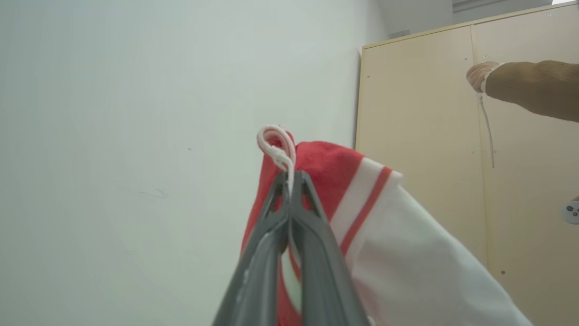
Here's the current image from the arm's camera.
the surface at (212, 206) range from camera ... 61.6 cm
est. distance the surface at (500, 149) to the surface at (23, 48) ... 129.7 cm
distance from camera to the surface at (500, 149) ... 90.6 cm
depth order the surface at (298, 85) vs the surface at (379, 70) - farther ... The surface at (379, 70)
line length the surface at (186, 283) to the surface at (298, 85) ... 72.6 cm
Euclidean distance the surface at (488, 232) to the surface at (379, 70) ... 84.2 cm
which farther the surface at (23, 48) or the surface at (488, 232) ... The surface at (488, 232)
